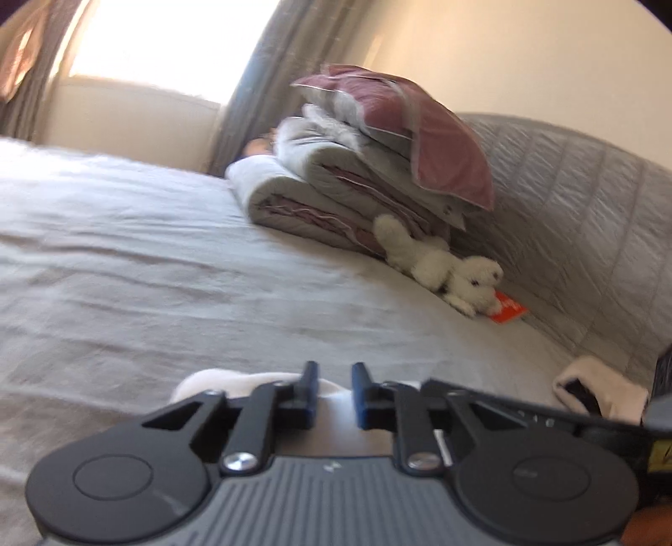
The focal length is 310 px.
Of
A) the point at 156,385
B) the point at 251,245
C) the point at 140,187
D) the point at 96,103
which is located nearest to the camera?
the point at 156,385

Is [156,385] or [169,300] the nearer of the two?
[156,385]

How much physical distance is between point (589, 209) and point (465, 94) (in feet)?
2.58

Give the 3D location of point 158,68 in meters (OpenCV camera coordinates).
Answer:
(-1.278, -1.686, 1.600)

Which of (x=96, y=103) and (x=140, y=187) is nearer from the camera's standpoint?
(x=140, y=187)

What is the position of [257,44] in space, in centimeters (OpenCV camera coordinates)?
(-51.6, -175.7, 162.7)

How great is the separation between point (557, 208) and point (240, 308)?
33.82 inches

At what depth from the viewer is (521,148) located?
815 mm

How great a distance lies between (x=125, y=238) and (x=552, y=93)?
4.226 ft

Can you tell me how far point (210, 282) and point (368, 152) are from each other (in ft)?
1.49

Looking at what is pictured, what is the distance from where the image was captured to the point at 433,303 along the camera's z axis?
1.750ft

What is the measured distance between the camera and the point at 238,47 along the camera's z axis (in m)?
1.79

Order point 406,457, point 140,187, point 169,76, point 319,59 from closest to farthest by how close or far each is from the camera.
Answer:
point 406,457 → point 140,187 → point 169,76 → point 319,59

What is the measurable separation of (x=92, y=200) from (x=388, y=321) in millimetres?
542

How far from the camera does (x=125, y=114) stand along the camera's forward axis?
1574 millimetres

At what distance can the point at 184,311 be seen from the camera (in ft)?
0.83

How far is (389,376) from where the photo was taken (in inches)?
11.00

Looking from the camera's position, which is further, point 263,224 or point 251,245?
point 263,224

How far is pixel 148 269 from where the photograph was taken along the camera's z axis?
290 millimetres

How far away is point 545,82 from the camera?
2.428ft

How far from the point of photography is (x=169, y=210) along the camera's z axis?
526 millimetres

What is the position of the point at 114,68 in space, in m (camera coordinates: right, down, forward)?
(-1.591, -1.671, 1.408)
